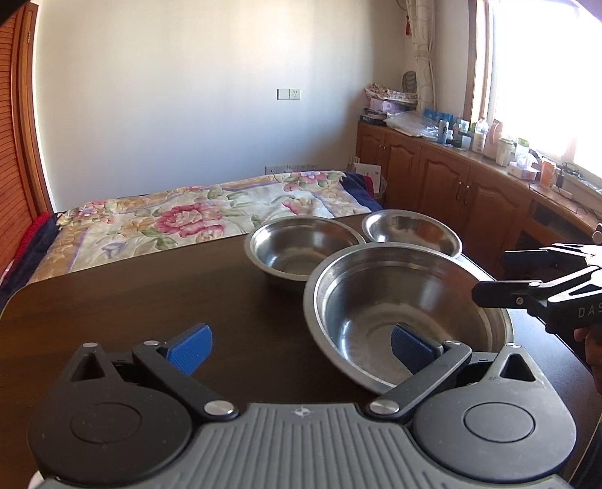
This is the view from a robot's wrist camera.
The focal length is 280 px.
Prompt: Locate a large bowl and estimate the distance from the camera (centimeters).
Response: x=406, y=309, 26.8 cm

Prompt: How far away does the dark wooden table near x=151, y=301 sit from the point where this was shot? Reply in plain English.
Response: Roughly 27.6 cm from the viewpoint.

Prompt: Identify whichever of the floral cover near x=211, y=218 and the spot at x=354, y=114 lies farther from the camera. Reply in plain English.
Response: That's the spot at x=354, y=114.

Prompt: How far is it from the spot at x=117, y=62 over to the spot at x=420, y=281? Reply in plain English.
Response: Around 216.9 cm, point to point.

